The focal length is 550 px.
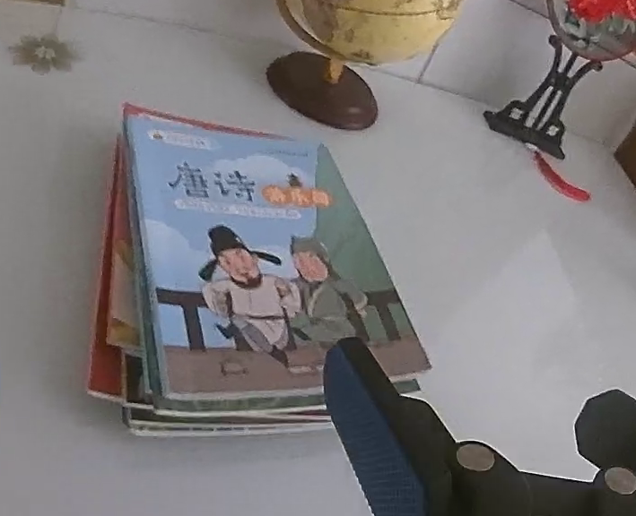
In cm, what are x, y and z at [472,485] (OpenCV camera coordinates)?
(2.6, 3.6, 8.1)

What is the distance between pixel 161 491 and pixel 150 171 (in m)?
0.201

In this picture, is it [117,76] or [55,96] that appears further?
[117,76]

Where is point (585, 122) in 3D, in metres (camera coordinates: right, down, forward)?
(0.513, -0.225, 0.919)

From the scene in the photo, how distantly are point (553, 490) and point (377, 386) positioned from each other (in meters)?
0.041

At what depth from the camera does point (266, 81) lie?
1.981ft

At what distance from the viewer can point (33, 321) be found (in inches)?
12.04

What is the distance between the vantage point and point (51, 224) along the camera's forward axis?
1.173 feet

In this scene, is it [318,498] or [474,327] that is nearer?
[318,498]

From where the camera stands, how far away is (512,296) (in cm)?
52.9

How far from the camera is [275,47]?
67.0cm

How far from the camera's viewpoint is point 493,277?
0.535 meters

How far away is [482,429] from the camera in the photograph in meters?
0.406

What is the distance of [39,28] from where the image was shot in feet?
1.661

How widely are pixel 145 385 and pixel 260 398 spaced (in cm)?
6.0

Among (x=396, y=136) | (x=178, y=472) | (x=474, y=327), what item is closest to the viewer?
(x=178, y=472)

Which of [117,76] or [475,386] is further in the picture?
[117,76]

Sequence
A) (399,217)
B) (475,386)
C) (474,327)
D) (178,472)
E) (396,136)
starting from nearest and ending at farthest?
1. (178,472)
2. (475,386)
3. (474,327)
4. (399,217)
5. (396,136)

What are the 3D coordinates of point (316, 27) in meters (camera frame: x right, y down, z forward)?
(0.007, -0.227, 0.518)

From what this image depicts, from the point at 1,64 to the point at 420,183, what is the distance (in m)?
0.451

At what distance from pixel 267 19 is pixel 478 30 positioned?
315 mm

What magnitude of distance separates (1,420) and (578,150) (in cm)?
94.1

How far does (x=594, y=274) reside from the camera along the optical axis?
0.634 m
